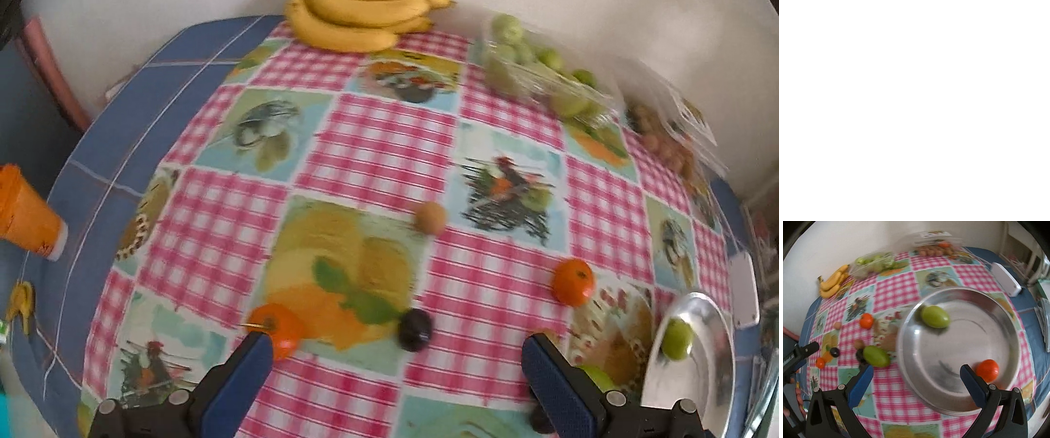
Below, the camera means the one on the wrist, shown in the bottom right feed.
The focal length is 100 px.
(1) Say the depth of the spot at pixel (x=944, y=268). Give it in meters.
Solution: About 0.257 m.
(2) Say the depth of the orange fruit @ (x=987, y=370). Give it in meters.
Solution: About 0.122 m.
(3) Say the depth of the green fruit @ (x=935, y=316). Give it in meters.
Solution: About 0.173 m.
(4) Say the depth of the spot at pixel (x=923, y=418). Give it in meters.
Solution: About 0.141 m.
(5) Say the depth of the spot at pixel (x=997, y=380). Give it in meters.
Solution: About 0.134 m.
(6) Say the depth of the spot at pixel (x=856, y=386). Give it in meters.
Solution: About 0.066 m.
